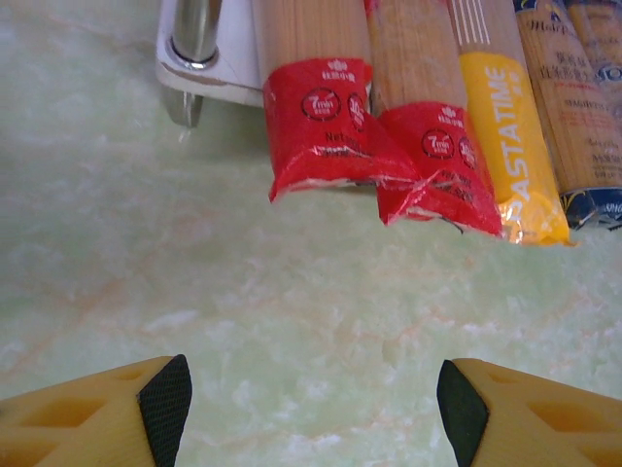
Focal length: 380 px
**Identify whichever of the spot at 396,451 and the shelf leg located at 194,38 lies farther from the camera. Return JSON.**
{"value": "spot at 396,451"}

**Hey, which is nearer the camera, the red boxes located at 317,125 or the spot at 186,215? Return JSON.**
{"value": "red boxes located at 317,125"}

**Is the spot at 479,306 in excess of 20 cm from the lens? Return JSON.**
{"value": true}

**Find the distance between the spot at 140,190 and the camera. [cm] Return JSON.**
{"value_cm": 25.4}

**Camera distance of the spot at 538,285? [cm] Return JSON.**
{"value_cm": 36.4}

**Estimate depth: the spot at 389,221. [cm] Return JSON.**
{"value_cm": 21.9}

